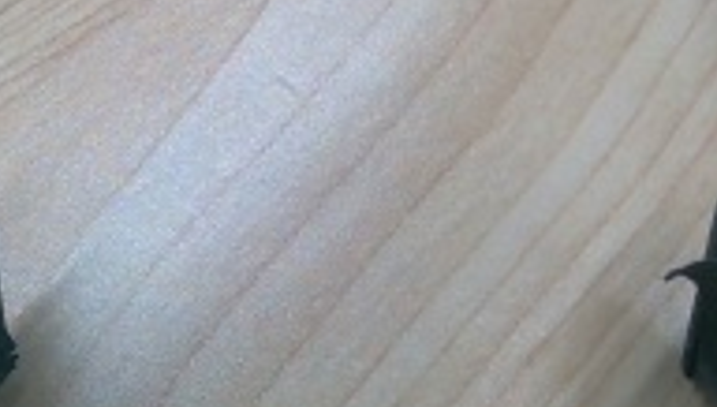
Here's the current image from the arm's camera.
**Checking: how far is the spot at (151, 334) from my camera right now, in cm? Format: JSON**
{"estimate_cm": 9.7}

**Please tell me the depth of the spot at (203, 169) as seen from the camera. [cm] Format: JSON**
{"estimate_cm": 10.8}

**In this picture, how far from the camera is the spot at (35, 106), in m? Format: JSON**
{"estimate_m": 0.110}

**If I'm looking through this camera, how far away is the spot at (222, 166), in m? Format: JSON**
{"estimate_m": 0.108}

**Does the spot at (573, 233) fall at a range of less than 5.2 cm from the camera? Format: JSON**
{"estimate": false}

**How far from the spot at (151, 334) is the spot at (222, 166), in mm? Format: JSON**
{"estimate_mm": 25}

